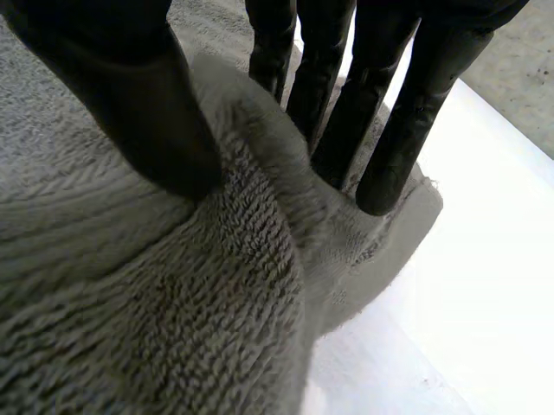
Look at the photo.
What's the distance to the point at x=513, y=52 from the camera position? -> approx. 524 millimetres
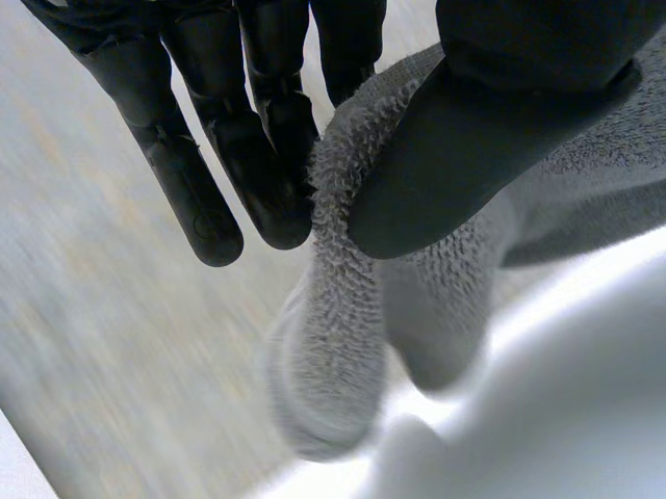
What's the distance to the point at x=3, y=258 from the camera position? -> approx. 556 millimetres
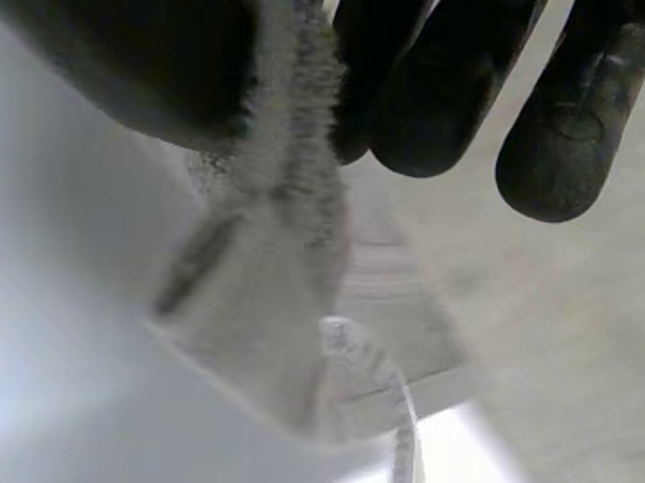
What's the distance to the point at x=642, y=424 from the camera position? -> approx. 595 millimetres
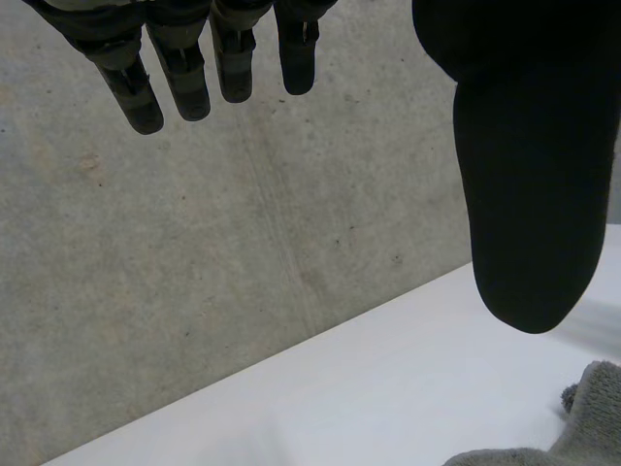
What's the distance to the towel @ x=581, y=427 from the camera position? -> approx. 327 millimetres
